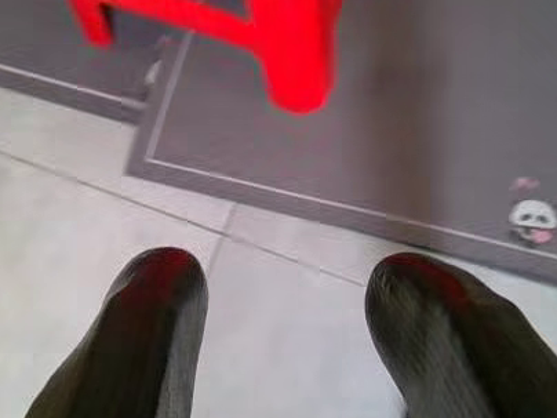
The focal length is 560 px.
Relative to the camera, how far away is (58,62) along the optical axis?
744 millimetres

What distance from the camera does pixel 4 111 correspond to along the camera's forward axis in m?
0.747

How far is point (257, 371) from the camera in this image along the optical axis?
0.610 metres

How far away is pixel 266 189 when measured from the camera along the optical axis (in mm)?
655

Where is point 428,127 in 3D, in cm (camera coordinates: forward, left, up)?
(65.6, -17.1, 9.2)

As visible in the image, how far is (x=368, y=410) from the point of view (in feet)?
1.950

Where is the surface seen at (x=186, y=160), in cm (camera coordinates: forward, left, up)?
(67.1, 11.0, 5.7)

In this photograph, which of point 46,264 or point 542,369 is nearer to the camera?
point 542,369

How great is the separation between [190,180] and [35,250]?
21.9 centimetres

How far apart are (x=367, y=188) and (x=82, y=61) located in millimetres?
406

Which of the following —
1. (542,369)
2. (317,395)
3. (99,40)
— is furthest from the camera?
(99,40)

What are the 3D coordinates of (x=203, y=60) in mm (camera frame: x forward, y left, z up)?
(699, 93, 182)

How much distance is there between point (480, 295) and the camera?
76mm

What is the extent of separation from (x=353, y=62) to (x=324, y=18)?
5.37 inches

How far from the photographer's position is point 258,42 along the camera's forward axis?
572mm

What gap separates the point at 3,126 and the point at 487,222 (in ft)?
2.037

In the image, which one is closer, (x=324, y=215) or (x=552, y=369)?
(x=552, y=369)

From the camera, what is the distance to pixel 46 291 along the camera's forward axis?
67.4 cm

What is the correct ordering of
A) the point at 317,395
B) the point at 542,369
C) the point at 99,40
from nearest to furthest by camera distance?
1. the point at 542,369
2. the point at 317,395
3. the point at 99,40

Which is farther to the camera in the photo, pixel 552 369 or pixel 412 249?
pixel 412 249

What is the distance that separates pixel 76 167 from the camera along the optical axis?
702mm

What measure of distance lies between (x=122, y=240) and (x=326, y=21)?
1.117 ft

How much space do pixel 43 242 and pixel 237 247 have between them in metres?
0.251
